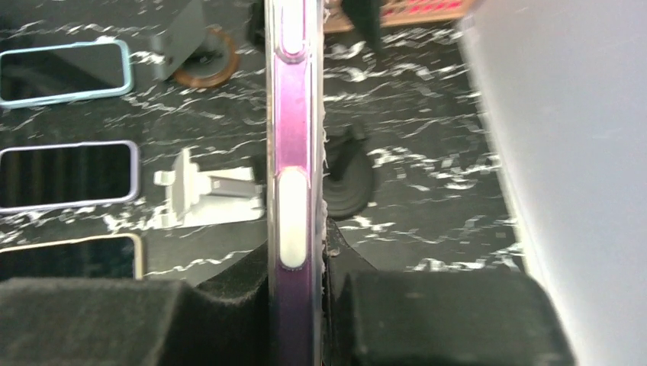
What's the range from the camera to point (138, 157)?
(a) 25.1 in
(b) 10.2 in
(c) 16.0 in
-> c
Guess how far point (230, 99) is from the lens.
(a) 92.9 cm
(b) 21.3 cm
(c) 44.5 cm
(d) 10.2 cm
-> c
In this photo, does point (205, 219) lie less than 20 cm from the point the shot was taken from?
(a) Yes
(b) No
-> b
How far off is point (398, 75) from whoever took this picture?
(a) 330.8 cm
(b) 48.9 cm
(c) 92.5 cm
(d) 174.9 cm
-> b
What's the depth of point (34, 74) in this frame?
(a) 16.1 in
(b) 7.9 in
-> a
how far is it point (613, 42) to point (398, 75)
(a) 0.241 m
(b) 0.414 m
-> a
